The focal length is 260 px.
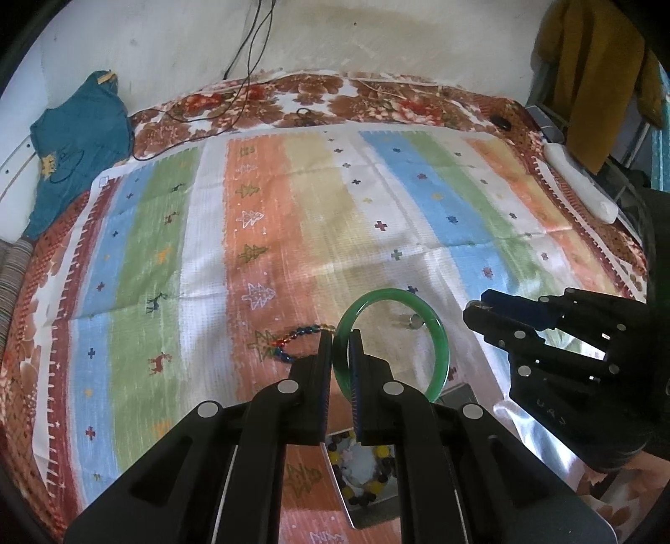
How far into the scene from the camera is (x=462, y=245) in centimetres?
37.8

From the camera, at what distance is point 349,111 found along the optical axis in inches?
24.76

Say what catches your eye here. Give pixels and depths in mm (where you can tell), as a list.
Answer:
- white bar (582,184)
- teal garment (79,155)
- striped cloth (293,209): 390 mm
- green bangle (442,343)

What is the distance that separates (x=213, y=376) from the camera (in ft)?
0.784

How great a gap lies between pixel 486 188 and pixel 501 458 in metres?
0.599

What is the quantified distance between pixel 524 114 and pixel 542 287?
0.920m

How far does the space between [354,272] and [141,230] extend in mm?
368

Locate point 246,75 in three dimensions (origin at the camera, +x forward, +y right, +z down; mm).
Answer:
(630, -313, -676)

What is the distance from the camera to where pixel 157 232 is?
34.2 centimetres

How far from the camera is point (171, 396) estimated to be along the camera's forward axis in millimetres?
217

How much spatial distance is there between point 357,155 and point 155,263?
0.435 meters

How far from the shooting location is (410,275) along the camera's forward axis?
33.7 cm

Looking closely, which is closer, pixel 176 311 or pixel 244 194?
pixel 176 311

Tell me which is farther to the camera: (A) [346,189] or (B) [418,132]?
(B) [418,132]

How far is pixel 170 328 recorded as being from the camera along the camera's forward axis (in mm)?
261

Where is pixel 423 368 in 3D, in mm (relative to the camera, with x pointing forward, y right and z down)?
(271, 95, 106)

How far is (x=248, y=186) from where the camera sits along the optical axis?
412 millimetres

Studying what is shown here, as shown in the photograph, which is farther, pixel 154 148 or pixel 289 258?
pixel 154 148
